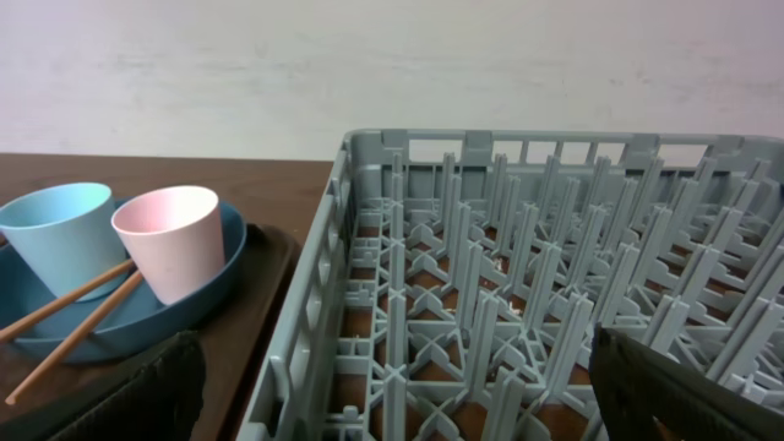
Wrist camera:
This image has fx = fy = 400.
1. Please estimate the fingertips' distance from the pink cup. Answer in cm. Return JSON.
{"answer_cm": 24.4}
